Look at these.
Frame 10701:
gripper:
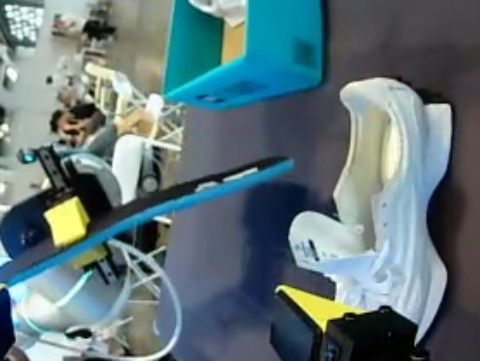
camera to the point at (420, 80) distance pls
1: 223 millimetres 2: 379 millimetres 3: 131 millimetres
2
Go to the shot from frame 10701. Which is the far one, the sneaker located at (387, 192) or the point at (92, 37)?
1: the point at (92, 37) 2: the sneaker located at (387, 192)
1
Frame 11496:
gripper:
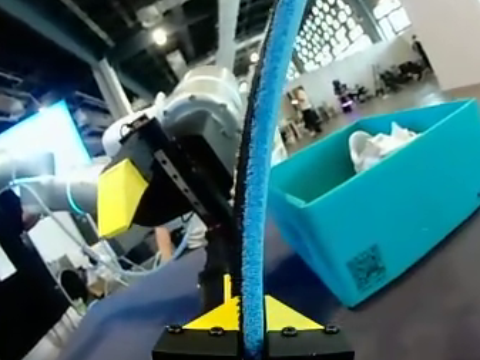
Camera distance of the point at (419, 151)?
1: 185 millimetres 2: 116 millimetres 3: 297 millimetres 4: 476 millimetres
3
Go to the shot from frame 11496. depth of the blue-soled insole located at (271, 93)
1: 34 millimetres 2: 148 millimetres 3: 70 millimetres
3
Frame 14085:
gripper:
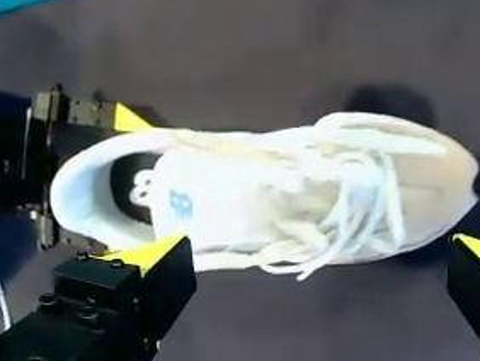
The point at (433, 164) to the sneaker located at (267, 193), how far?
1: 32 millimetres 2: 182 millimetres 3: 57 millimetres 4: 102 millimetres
4
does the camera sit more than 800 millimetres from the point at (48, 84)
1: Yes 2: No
2
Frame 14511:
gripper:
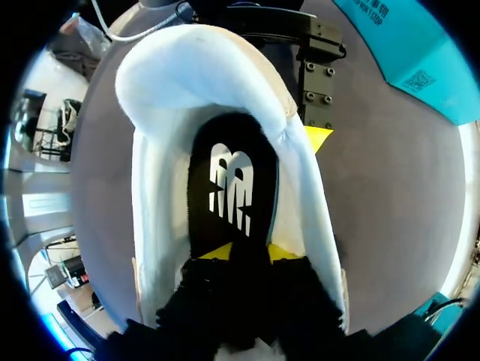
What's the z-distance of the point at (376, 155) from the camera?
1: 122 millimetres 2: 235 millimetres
1
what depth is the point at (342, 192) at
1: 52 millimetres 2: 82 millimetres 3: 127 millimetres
3
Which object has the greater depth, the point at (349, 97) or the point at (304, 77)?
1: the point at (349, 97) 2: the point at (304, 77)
1
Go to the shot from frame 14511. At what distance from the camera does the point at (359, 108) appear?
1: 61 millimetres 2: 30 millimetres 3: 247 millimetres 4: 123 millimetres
4
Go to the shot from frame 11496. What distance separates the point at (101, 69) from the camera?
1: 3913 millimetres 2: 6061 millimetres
2
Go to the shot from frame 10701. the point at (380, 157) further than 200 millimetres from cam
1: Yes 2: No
1
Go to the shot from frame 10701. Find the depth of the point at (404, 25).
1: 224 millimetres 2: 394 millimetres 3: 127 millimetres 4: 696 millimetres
2
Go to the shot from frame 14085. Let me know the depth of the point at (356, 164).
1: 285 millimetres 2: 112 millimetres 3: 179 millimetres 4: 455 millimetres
3
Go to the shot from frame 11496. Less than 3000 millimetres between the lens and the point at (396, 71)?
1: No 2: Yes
1
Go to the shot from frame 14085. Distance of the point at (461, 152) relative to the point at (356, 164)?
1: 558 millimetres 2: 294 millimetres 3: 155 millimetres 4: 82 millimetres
4
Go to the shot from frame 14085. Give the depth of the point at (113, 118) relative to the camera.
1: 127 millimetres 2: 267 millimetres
2
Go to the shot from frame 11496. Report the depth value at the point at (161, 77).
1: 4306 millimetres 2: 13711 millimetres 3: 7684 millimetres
3
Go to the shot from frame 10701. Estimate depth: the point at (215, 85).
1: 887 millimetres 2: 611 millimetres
2
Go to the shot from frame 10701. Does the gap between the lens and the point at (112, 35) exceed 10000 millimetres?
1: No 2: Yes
1
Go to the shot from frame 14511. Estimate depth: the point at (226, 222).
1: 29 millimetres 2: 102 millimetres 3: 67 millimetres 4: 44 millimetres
2
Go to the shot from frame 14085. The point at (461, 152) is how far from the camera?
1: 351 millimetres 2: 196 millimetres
2
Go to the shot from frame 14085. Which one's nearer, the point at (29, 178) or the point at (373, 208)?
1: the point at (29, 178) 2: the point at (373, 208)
2
